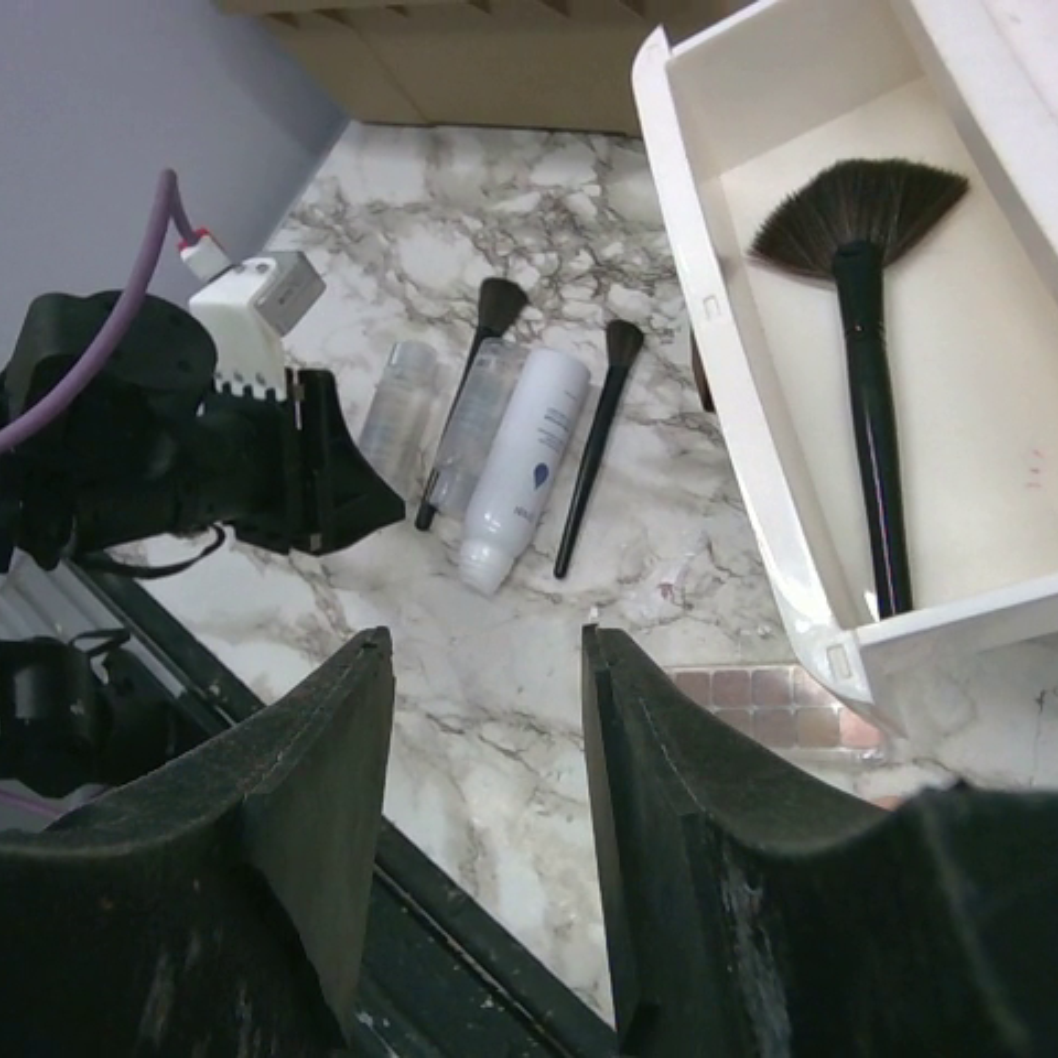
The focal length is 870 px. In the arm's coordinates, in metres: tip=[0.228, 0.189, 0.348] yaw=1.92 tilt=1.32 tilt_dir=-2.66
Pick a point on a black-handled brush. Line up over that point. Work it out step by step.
Black-handled brush: pixel (862, 214)
Going straight down, the gripper lands at: (823, 822)
Offset right in the image ≈ 0.074 m
Offset up in the image ≈ 0.200 m
Image right, in the arm's axes = (cos(yaw), sin(yaw)) = (cos(1.92), sin(1.92)) = (-0.342, 0.940)
Image up, in the arm's axes = (-sin(yaw), cos(yaw)) = (-0.940, -0.342)
Move = offset right × image right + offset up × image up = 0.074 × (-0.342, 0.940) + 0.200 × (-0.940, -0.342) = (-0.213, 0.001) m
Target = tip + move = (0.228, 0.189) + (-0.213, 0.001) = (0.015, 0.190) m
Length of the move = √((-0.213)² + 0.001²) = 0.213 m
Already lined up (within 0.02 m)? 0.213 ≥ 0.02, so no
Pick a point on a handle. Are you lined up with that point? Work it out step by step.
Handle: pixel (858, 270)
Going straight down, the gripper lands at: (823, 822)
Offset right in the image ≈ 0.068 m
Offset up in the image ≈ 0.175 m
Image right, in the arm's axes = (cos(yaw), sin(yaw)) = (cos(1.92), sin(1.92)) = (-0.342, 0.940)
Image up, in the arm's axes = (-sin(yaw), cos(yaw)) = (-0.940, -0.342)
Move = offset right × image right + offset up × image up = 0.068 × (-0.342, 0.940) + 0.175 × (-0.940, -0.342) = (-0.188, 0.004) m
Target = tip + move = (0.228, 0.189) + (-0.188, 0.004) = (0.040, 0.193) m
Length of the move = √((-0.188)² + 0.004²) = 0.188 m
Lined up (within 0.02 m)? 0.188 ≥ 0.02, so no
